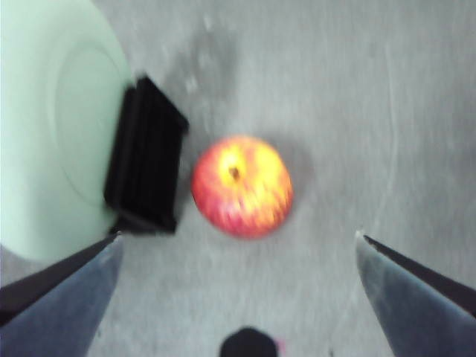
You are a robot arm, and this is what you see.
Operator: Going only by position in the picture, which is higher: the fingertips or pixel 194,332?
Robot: the fingertips
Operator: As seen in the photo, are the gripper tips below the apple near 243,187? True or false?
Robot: true
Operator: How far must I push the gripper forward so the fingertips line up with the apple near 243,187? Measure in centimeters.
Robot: 9.7 cm
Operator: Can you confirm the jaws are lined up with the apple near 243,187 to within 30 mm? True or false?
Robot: true
